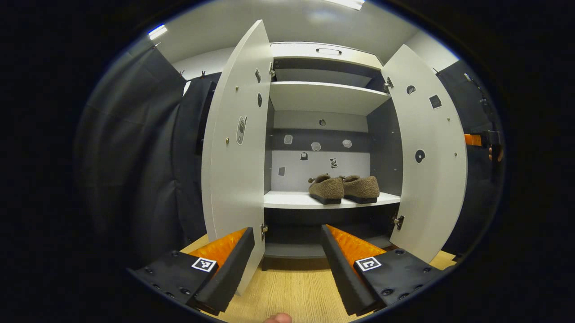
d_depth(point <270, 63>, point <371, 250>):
36.3 centimetres
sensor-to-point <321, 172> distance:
77.3 centimetres
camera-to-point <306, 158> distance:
77.6 centimetres
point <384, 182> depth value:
58.5 centimetres
